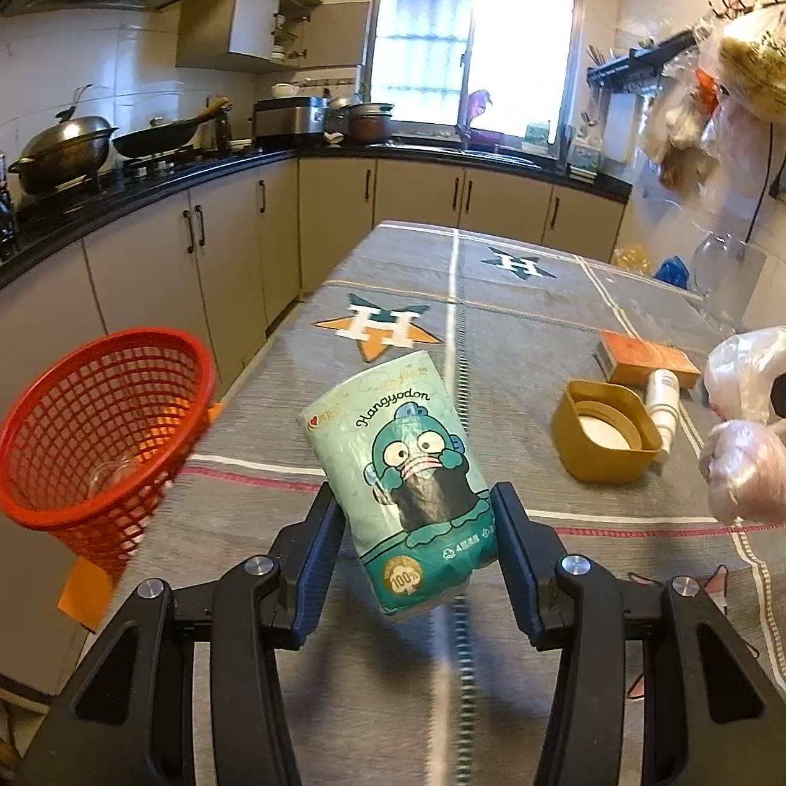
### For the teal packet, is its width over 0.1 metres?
no

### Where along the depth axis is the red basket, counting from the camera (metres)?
approximately 0.289 metres

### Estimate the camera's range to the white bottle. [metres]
approximately 0.259 metres

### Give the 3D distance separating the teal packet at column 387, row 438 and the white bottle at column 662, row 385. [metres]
approximately 0.252 metres

